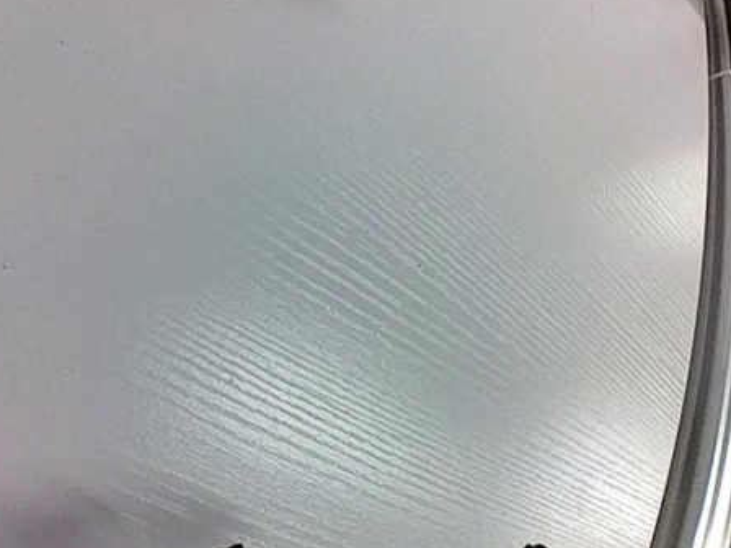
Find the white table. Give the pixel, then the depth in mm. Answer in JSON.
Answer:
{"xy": [363, 237], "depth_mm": 177}

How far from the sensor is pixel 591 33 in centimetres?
28.8

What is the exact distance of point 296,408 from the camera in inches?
6.06

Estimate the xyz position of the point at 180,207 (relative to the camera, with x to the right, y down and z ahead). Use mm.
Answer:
(-51, -18, 146)

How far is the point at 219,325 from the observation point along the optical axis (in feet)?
0.480

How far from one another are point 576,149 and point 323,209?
0.481 feet

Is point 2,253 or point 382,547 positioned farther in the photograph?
point 382,547

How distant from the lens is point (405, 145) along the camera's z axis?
0.193 m

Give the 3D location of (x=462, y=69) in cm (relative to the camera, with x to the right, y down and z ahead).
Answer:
(4.0, -8.5, 21.8)

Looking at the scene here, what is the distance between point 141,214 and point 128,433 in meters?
0.057

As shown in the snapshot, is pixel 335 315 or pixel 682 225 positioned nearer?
pixel 335 315

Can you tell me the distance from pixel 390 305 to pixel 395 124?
0.065 m

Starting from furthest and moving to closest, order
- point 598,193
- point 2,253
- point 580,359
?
point 598,193, point 580,359, point 2,253

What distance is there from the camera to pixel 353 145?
0.593 ft

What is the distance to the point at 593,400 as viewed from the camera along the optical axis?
22.6 cm

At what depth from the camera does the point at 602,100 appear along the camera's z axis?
10.90 inches

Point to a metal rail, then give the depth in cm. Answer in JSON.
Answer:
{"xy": [722, 400], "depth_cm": 27.9}

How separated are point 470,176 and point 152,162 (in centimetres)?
11.7

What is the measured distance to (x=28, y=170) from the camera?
0.409 feet
